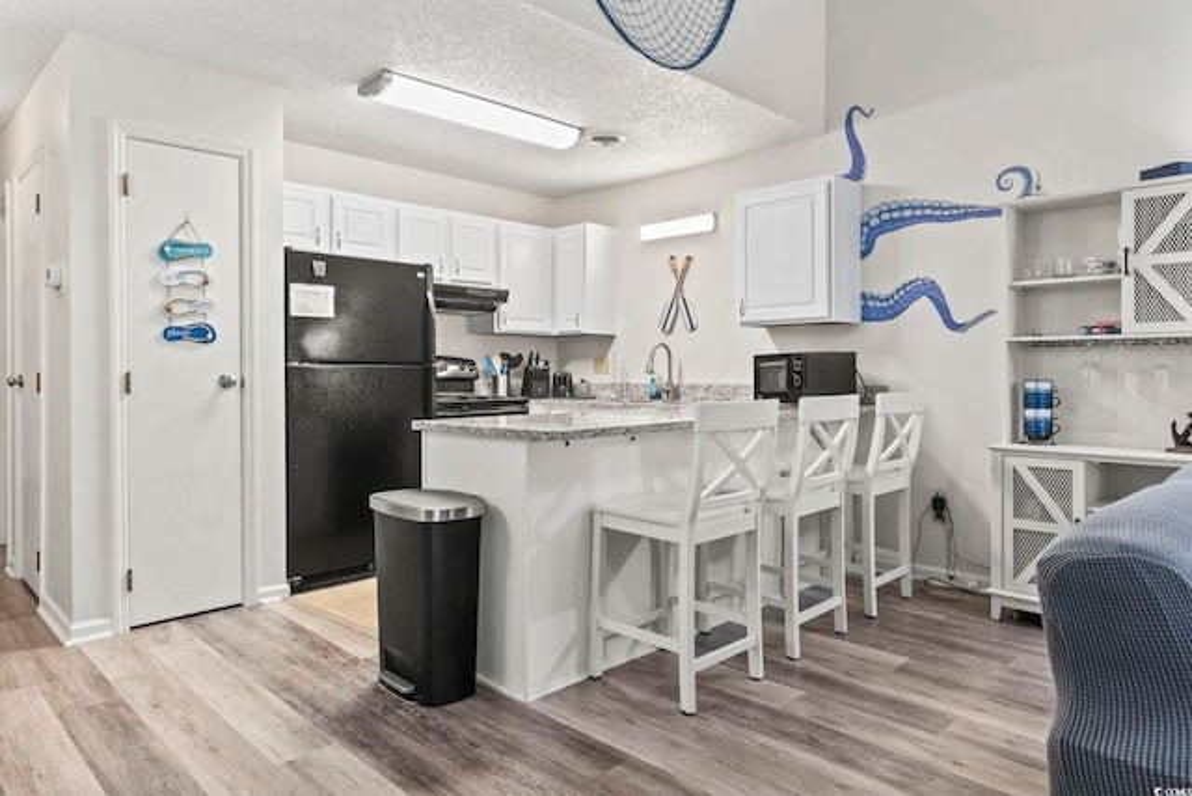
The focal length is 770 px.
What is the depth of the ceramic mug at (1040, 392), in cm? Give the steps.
Endpoints: (1021, 393), (1057, 393)
True size: about 15.8 cm
Apparent size = 1057 - 1021 = 36 px
Depth = focal length * true size / apparent size = 770 * 15.8 / 36 = 337.9 cm
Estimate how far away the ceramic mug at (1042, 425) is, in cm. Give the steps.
Endpoints: (1021, 425), (1057, 425)
True size: about 15.6 cm
Apparent size = 1057 - 1021 = 36 px
Depth = focal length * true size / apparent size = 770 * 15.6 / 36 = 333.7 cm
